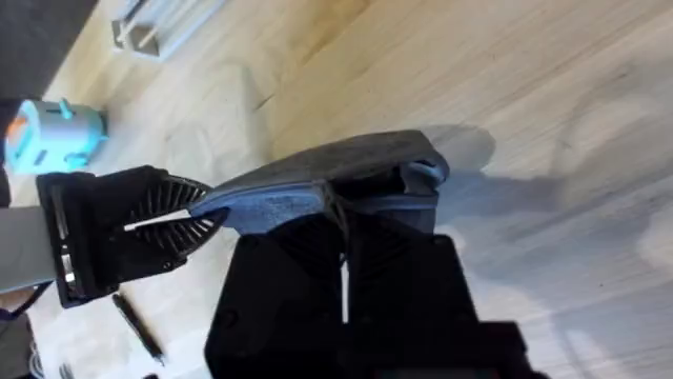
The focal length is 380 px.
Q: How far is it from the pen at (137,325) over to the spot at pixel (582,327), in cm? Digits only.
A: 58.0
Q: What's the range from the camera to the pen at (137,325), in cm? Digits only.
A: 58.0
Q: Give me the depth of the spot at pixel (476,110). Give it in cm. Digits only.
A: 29.4
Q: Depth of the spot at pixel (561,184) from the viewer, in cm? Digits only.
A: 26.6
